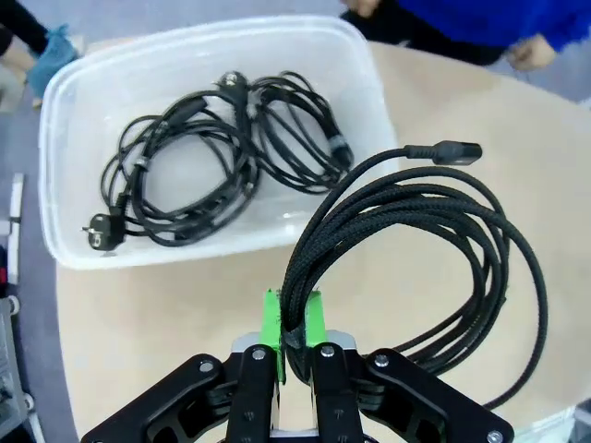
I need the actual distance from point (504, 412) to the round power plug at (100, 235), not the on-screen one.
61.8 cm
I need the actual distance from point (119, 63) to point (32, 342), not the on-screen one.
149.9 cm
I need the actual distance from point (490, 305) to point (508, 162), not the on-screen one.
38.2 cm
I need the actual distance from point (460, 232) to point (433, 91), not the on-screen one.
35.9 cm
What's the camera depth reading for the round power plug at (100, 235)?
28.9 cm
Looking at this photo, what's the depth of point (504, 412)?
40.8 cm
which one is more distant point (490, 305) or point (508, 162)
point (508, 162)
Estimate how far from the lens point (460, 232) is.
13.7 cm
